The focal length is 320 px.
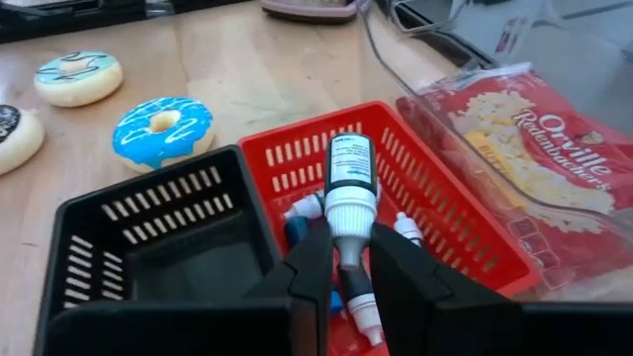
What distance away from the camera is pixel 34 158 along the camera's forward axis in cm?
29.1

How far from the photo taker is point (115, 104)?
34.3 cm

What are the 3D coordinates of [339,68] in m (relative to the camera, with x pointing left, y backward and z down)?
(-0.026, -0.378, -0.132)

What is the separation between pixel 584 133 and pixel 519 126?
4.2cm

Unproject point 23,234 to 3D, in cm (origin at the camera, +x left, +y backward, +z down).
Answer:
(22.1, -23.7, 4.1)

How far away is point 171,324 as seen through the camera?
0.116 feet

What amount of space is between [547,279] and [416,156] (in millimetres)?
99

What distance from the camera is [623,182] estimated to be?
0.198 meters

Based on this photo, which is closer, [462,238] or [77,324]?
[77,324]

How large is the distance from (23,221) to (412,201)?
297 mm

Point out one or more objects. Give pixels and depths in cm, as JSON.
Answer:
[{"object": "small bottle", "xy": [350, 183], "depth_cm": 11.3}]

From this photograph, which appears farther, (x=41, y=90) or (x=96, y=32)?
(x=96, y=32)

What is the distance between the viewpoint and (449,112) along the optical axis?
239 millimetres

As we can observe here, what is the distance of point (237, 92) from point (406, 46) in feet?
0.728

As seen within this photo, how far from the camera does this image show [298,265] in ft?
0.238

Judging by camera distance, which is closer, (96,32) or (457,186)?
(457,186)

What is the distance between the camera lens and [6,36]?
1.446 ft

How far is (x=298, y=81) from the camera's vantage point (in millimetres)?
363
